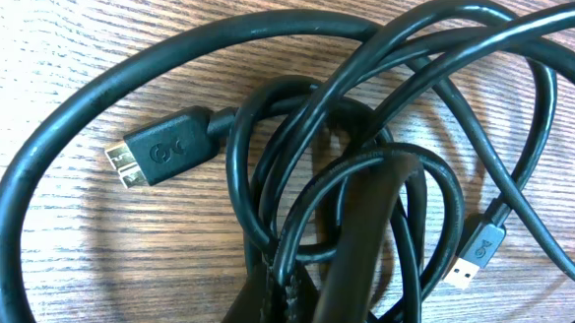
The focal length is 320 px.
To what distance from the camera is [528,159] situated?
0.123 m

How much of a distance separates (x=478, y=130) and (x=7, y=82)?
0.138 metres

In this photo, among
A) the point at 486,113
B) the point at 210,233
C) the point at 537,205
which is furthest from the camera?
the point at 537,205

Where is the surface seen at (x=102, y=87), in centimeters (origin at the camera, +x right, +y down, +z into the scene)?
(-3.8, -1.5, 6.5)

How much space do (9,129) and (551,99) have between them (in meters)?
0.167

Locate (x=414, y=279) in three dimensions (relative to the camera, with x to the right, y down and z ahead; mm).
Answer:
(44, 41, 110)

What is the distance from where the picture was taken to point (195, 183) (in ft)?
0.307

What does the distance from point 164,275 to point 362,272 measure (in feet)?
0.228

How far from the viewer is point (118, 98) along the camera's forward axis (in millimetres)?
68

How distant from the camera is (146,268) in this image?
94 millimetres

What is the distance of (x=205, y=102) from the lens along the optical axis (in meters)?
0.090

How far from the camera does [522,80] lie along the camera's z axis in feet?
0.424

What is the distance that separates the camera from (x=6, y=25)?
0.072m

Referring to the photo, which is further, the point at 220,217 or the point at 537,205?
the point at 537,205

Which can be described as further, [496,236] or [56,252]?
[496,236]

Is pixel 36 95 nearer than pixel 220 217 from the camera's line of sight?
Yes

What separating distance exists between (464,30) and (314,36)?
0.040 m

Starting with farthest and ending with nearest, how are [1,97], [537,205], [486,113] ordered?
1. [537,205]
2. [486,113]
3. [1,97]

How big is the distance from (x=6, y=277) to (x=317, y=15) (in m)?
0.091

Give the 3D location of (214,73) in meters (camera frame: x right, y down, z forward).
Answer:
(-0.021, -0.025, 0.089)

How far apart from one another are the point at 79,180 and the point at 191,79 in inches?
1.58

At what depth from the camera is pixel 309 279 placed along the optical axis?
82 millimetres

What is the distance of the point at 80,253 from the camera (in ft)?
0.285
